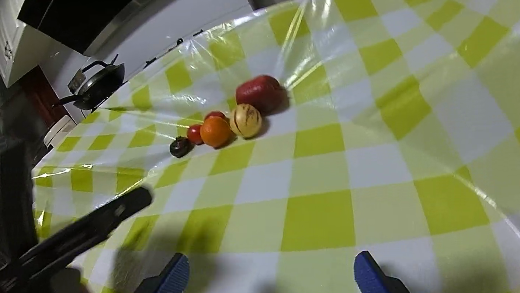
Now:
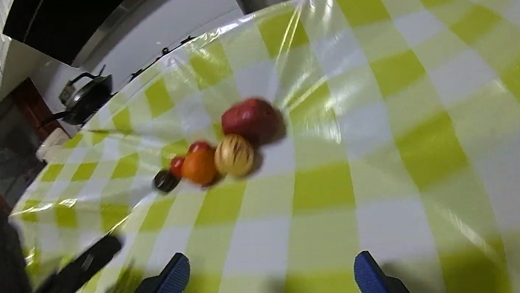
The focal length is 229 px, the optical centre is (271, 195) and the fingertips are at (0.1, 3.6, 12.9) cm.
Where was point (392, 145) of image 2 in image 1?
[374, 107]
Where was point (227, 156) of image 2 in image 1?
[240, 119]
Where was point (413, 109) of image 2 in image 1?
[390, 80]
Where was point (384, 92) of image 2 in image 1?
[369, 70]
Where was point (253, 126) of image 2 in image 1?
[263, 97]
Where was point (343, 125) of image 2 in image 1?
[336, 95]
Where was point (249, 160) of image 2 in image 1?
[258, 123]
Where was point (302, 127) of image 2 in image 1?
[303, 98]
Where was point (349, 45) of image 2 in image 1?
[343, 35]
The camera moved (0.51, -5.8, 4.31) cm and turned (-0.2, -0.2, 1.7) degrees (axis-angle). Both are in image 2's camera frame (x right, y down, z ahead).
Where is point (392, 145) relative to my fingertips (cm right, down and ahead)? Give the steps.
Match in image 1: (374, 107)
Lens distortion: too large to triangulate
Depth ≈ 17.9 cm
Right of the camera ≈ 10.7 cm
Down from the camera ≈ -4.4 cm
Offset = (right, down, depth) − fingertips = (10.7, -4.4, 17.9) − (0.1, 3.6, 12.9) = (10.6, -8.0, 5.0) cm
If I closed now, would that point be between the fingertips? no
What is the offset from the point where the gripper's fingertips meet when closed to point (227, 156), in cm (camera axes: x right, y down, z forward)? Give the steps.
Match in image 1: (240, 119)
Lens distortion: too large to triangulate
Depth ≈ 24.3 cm
Right of the camera ≈ -4.8 cm
Down from the camera ≈ -4.3 cm
Offset = (right, down, depth) − fingertips = (-4.8, -4.3, 24.3) − (0.1, 3.6, 12.9) = (-4.9, -7.9, 11.4) cm
If I closed now, would that point be between the fingertips? no
